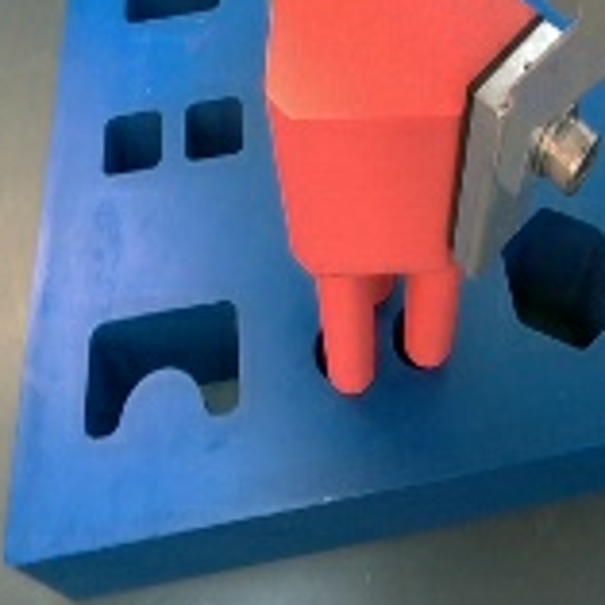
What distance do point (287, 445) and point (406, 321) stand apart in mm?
48

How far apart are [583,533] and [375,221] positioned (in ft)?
0.485

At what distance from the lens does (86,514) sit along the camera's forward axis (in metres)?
0.193

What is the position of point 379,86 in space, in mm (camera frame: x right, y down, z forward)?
(15, -32, 117)

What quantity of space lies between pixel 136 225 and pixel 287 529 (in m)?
0.100

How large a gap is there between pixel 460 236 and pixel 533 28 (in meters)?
0.036

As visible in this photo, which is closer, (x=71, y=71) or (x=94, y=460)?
(x=94, y=460)

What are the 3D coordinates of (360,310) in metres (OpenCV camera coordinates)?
(0.017, 0.002, 0.169)

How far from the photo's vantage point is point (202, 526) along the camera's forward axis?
188 millimetres

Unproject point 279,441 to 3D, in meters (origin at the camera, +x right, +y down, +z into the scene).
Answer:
(-0.007, 0.033, 0.194)

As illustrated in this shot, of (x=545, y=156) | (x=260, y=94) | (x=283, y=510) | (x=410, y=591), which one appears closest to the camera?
(x=545, y=156)

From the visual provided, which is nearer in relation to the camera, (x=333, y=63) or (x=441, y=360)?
(x=333, y=63)

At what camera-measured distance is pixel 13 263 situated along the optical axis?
0.291 m

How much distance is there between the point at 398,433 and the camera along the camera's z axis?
0.191m

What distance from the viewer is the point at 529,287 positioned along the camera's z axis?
9.73 inches

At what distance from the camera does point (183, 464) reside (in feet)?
0.640

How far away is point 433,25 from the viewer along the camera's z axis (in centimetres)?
12.2

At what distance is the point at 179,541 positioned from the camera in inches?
7.71

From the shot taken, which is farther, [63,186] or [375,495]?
[63,186]

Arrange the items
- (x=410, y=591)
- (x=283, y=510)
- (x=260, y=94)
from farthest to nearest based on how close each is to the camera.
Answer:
(x=260, y=94), (x=410, y=591), (x=283, y=510)

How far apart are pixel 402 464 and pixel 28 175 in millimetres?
224

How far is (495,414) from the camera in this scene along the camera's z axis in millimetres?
190

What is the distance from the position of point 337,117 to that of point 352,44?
16mm
